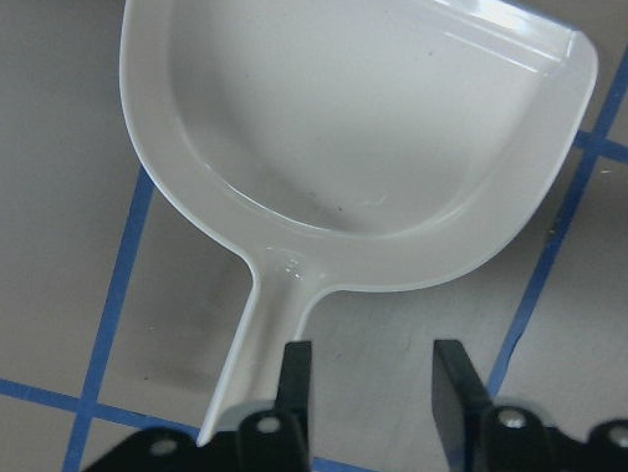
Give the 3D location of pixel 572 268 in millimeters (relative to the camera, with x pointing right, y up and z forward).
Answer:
(158, -20, 350)

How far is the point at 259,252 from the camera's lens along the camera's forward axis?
0.282 meters

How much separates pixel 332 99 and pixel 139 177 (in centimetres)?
11.5

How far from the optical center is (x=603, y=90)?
32.6 centimetres

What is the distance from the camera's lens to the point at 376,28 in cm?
30.8

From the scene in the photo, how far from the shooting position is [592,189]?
0.339 metres

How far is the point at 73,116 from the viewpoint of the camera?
316mm

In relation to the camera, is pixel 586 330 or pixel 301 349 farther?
pixel 586 330

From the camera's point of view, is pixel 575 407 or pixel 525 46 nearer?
pixel 525 46

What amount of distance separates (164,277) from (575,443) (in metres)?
0.268

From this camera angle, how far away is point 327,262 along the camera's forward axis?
29.7 cm

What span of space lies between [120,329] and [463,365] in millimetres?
257

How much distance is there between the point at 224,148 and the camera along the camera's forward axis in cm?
31.8

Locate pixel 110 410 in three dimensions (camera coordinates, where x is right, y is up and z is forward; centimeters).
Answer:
(-12.3, -10.5, 35.7)

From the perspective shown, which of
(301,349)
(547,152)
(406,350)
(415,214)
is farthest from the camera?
(406,350)

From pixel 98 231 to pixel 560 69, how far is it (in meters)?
0.271

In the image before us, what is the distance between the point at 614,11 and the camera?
0.316 meters

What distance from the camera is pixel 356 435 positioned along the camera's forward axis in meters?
0.369

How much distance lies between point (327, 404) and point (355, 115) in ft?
0.581

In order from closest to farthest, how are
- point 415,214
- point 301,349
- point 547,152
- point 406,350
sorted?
point 301,349 < point 547,152 < point 415,214 < point 406,350

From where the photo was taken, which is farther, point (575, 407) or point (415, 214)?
point (575, 407)

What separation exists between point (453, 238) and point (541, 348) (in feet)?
0.334

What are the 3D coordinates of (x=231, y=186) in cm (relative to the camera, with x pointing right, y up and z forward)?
(-4.5, 2.7, 32.1)
